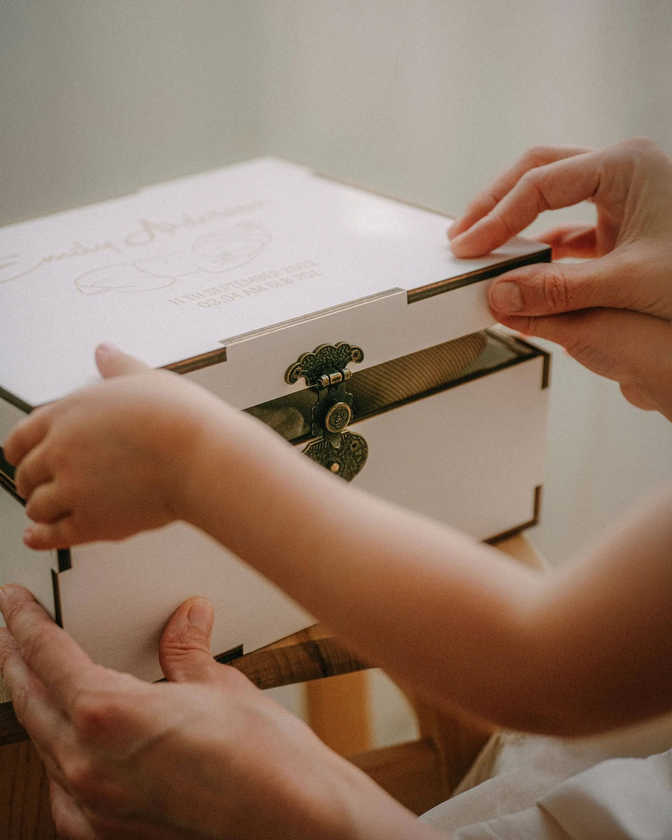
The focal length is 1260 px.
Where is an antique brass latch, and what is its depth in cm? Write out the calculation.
Pixel: (332, 408)
Endpoints: (322, 344), (347, 480)
Size in the image = √((347 - 322)² + (480 - 344)²) = 138 px
Actual size ≈ 5.2 cm
Distance from the camera = focal length · actual size / size in the image = 1260 · 5.2 / 138 = 47.5 cm
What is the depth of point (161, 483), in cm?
38.6
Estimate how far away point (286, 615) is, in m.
0.491
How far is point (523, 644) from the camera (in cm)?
36.6
